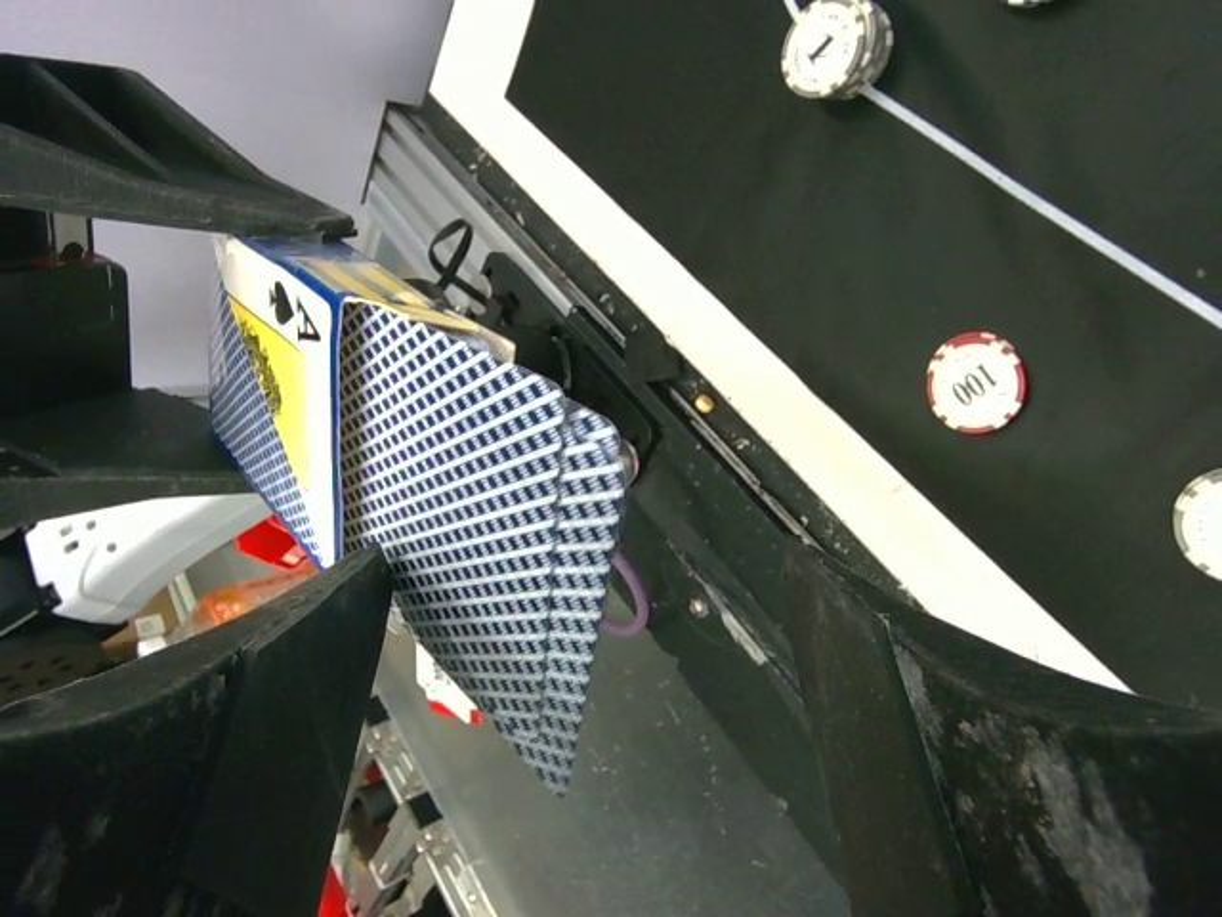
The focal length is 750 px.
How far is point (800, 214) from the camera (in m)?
0.366
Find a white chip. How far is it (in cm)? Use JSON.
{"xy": [978, 377], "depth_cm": 31.1}
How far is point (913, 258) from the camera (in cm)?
33.0
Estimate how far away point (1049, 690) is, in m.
0.076
